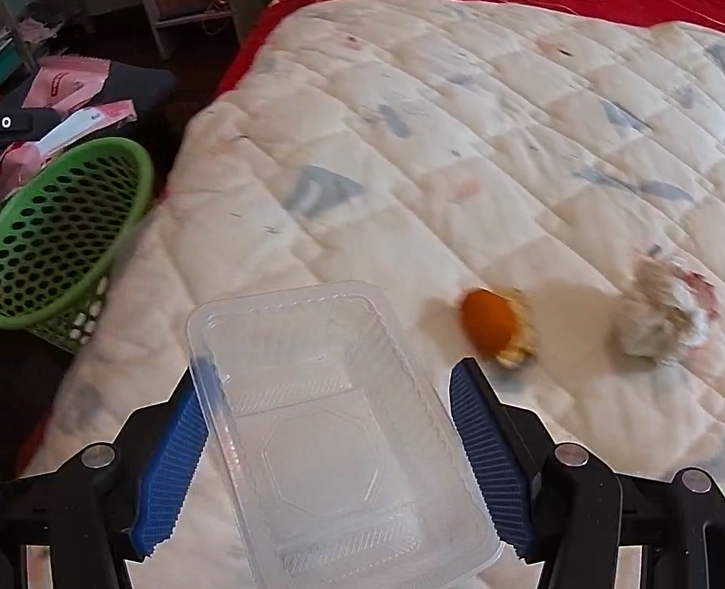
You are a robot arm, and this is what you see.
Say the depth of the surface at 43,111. approximately 196 mm
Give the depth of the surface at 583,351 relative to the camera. approximately 228 mm
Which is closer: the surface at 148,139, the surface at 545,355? the surface at 545,355
